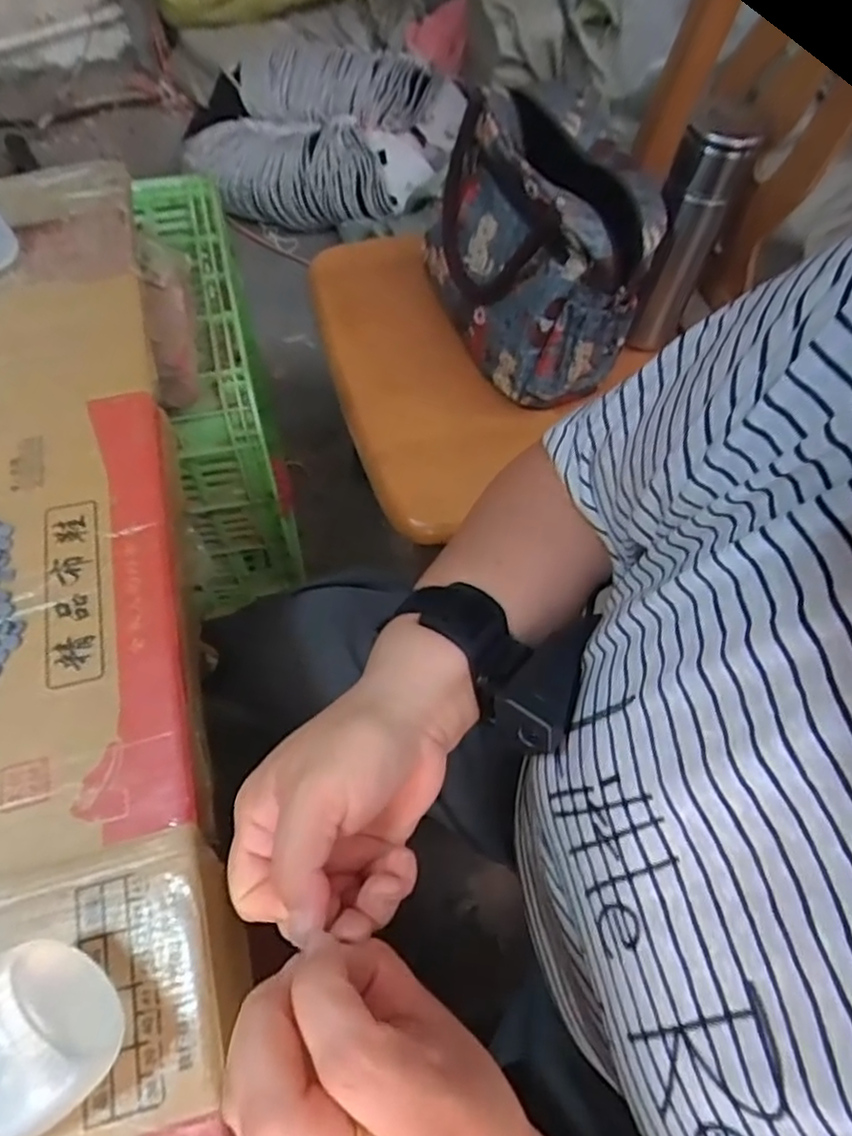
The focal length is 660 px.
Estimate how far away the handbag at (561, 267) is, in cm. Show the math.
Edges: (547, 88), (545, 407)
Real span ≈ 31.8 cm
Apparent span = √((547 - 545)² + (407 - 88)²) = 319 px
Depth = focal length · real span / apparent span = 660 · 31.8 / 319 = 65.8 cm
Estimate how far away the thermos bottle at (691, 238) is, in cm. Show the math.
Edges: (735, 108), (635, 349)
Real span ≈ 25.9 cm
Apparent span = √((735 - 635)² + (349 - 108)²) = 261 px
Depth = focal length · real span / apparent span = 660 · 25.9 / 261 = 65.5 cm
